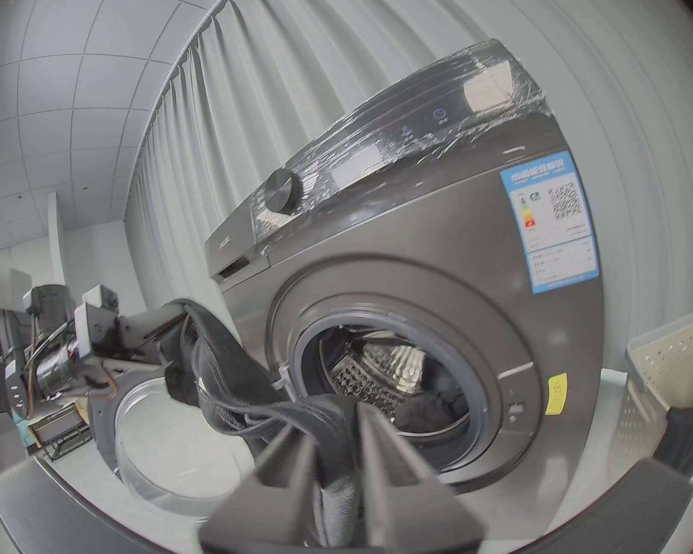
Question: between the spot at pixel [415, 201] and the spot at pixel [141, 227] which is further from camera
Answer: spot at pixel [141, 227]

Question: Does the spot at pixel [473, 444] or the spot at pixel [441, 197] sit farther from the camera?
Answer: spot at pixel [473, 444]

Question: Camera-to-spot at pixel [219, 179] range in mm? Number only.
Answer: 1113

